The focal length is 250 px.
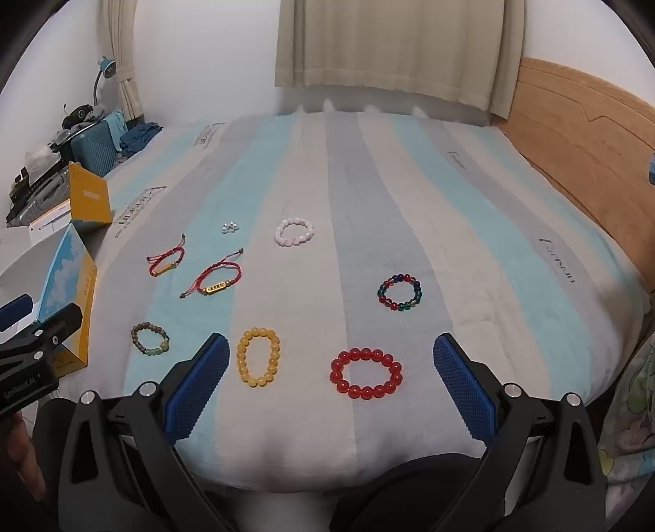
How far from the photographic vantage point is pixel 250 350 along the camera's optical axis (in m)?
0.275

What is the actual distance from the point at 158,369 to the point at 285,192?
44.4 cm

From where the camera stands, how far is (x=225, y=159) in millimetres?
719

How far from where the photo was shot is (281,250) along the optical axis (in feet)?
1.310

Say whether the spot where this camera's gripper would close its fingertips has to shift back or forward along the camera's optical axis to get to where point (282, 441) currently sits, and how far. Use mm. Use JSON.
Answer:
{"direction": "forward", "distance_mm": 75}

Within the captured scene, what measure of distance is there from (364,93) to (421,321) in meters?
1.219

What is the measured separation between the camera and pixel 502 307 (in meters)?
0.327

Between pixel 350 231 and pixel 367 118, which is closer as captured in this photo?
pixel 350 231

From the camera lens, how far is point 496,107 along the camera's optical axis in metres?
0.972

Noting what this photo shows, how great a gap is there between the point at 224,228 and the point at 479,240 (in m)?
0.492

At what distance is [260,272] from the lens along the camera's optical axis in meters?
0.363

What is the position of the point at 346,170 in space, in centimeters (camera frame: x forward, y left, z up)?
(65.8, -3.5, 26.5)

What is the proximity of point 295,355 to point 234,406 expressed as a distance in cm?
9.3

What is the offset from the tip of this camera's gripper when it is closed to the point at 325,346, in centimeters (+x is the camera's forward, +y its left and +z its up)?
(15.6, 1.1, -5.8)

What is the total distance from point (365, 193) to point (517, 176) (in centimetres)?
69.3

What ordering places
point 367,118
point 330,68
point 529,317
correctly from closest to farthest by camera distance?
1. point 529,317
2. point 330,68
3. point 367,118

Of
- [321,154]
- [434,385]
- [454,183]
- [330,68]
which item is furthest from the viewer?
[330,68]

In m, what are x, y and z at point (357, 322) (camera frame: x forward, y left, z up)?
(0.312, -0.029, -0.070)

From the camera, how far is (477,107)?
97.9 centimetres

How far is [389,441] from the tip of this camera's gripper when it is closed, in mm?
171

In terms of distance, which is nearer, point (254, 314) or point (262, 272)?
point (254, 314)

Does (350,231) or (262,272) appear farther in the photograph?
(350,231)

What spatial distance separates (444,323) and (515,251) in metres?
0.273

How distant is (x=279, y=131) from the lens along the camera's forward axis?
2.969 ft

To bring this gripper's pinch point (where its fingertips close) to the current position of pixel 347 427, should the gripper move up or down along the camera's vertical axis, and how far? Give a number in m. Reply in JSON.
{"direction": "down", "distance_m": 0.127}

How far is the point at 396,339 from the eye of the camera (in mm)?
295

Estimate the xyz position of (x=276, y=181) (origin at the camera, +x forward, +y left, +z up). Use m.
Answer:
(0.594, 0.145, 0.213)
